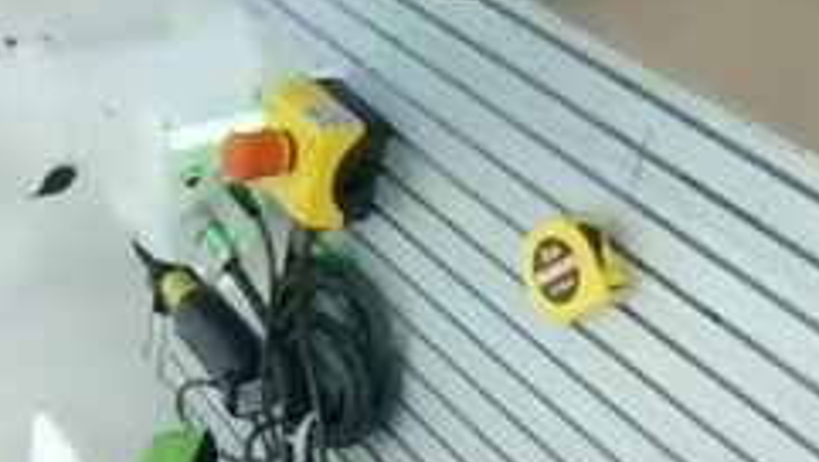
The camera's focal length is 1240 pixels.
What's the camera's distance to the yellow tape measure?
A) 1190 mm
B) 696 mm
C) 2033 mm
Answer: B
